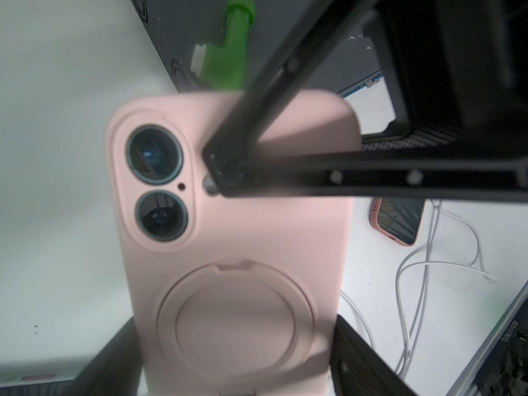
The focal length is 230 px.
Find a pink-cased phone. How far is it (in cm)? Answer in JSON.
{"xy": [234, 283], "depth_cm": 7.7}
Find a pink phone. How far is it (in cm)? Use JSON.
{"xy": [396, 213], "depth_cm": 29.9}
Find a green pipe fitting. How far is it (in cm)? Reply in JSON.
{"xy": [218, 65], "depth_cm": 17.9}
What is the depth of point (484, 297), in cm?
34.6
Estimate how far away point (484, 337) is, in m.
0.34
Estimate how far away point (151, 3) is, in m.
0.19
